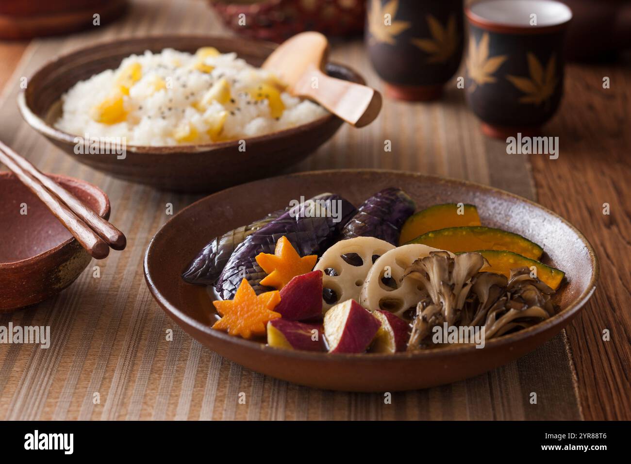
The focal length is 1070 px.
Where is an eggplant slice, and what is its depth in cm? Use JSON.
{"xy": [297, 230], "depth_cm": 57.9}
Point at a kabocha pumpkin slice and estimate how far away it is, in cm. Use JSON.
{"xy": [479, 240], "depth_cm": 57.8}
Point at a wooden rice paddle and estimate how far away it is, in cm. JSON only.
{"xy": [320, 85], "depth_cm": 71.5}
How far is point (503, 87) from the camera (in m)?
0.754
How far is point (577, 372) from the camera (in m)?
0.545
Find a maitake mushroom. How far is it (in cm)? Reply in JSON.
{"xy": [474, 296], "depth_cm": 52.6}
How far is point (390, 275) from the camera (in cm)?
53.9
